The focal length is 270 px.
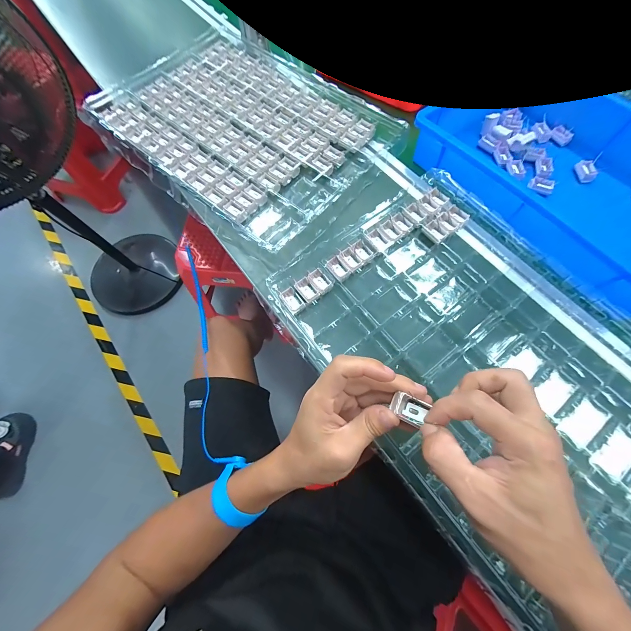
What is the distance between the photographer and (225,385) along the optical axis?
466 mm

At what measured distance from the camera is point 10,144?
519 mm

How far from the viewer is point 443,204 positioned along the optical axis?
430mm

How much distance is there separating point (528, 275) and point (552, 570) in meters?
0.35

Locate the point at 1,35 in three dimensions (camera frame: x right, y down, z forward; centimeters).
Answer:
(-43.9, -39.1, 38.2)

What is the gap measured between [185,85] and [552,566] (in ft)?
2.67

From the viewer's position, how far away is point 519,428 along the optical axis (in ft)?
0.56

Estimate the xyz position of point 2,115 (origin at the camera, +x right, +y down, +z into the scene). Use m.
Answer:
(-0.564, -0.361, 0.493)

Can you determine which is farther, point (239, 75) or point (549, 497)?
point (239, 75)

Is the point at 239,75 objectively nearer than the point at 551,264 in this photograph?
No

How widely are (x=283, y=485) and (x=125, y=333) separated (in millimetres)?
1203

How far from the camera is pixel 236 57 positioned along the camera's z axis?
57.0cm

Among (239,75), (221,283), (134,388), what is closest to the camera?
(239,75)

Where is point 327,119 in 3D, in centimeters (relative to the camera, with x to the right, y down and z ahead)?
(2.3, -36.2, 50.4)

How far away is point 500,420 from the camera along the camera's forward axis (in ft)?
0.57

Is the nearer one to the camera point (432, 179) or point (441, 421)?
point (441, 421)

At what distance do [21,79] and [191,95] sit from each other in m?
0.26

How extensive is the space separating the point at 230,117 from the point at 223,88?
0.297ft

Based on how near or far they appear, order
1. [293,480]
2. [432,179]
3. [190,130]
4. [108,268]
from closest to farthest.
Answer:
[293,480] < [432,179] < [190,130] < [108,268]

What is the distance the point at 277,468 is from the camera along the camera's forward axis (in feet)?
0.79

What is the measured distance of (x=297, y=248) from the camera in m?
0.42

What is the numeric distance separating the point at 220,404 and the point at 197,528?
8.14 inches

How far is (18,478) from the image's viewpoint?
949 millimetres
